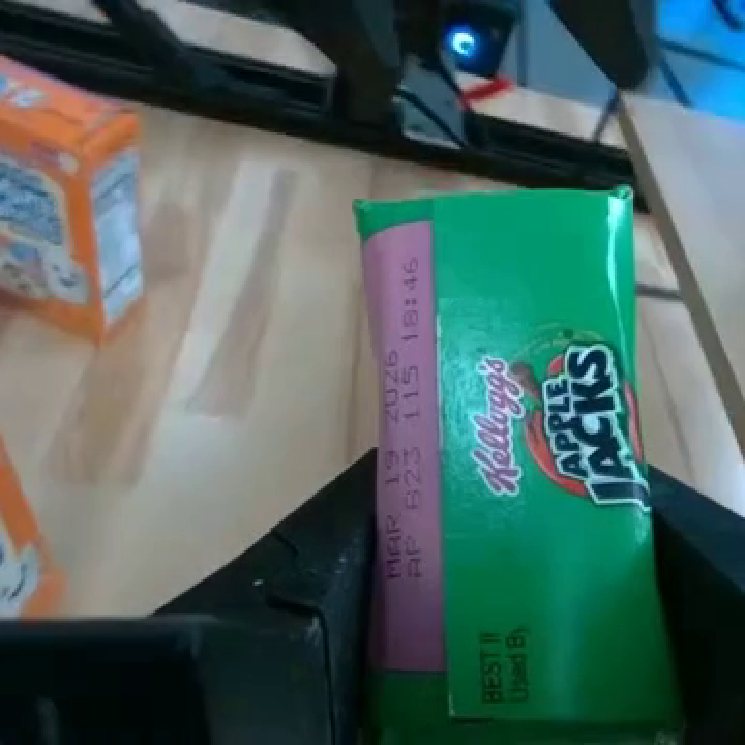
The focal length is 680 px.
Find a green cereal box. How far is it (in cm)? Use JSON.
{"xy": [522, 654], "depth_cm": 7.3}
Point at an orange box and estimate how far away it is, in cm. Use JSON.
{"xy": [40, 141], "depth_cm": 28.6}
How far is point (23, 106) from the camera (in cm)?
28.7
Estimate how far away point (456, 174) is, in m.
0.577
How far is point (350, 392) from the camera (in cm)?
39.4
